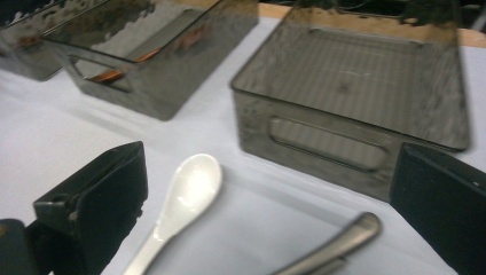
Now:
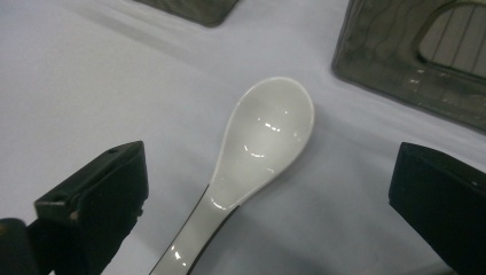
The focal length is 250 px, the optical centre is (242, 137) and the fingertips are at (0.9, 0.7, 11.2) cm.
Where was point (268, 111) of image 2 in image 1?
[194, 175]
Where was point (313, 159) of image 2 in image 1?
[223, 203]
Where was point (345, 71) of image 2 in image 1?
[246, 146]
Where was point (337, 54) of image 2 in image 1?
[238, 137]
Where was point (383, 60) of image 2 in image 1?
[261, 139]
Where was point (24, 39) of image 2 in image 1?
[26, 133]
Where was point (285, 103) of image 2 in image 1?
[203, 169]
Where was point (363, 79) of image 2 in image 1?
[256, 151]
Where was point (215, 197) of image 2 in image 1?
[157, 232]
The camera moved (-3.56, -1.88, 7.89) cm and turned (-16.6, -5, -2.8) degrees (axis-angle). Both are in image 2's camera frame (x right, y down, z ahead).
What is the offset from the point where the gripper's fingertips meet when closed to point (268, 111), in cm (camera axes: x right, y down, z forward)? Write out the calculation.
In image 1: (194, 175)
Lens distortion: small
Corrected for the turn = (194, 175) rotated by (16.6, 5, 2.8) degrees = (216, 100)
Disparity in x = 216 - 268 = -52 px
Pixels from centre = 216 - 242 = -26 px
Depth = (focal length · move right - pixels from centre · move ahead) / disparity = (250 · (-3.56) - (-26) · 7.89) / (-52) = (-890 - (-205.14)) / (-52) = -684.86 / (-52) = 13.2 cm
Right of the camera = (x - centre x) · depth / focal length = (268 - 242) · 13.2 / 250 = 1.4 cm
Down from the camera = (y - centre y) · depth / focal length = (111 - 137) · 13.2 / 250 = -1.4 cm
From the fingertips = (right, down, depth) - fingertips = (1.4, -1.4, 13.2) - (0.9, 0.7, 11.2) = (0.5, -2.1, 2.0) cm
If I closed now, would that point be between the fingertips? no
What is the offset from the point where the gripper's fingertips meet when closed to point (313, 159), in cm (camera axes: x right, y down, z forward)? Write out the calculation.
In image 1: (223, 203)
Lens distortion: small
Corrected for the turn = (223, 203) rotated by (16.6, 5, 2.8) degrees = (244, 129)
Disparity in x = 244 - 313 = -69 px
Pixels from centre = 244 - 242 = 2 px
Depth = (focal length · move right - pixels from centre · move ahead) / disparity = (250 · (-3.56) - 2 · 7.89) / (-69) = (-890 - 15.78) / (-69) = -905.78 / (-69) = 13.1 cm
Right of the camera = (x - centre x) · depth / focal length = (313 - 242) · 13.1 / 250 = 3.7 cm
Down from the camera = (y - centre y) · depth / focal length = (159 - 137) · 13.1 / 250 = 1.2 cm
From the fingertips = (right, down, depth) - fingertips = (3.7, 1.2, 13.1) - (0.9, 0.7, 11.2) = (2.8, 0.5, 1.9) cm
If I closed now, would that point be between the fingertips? no
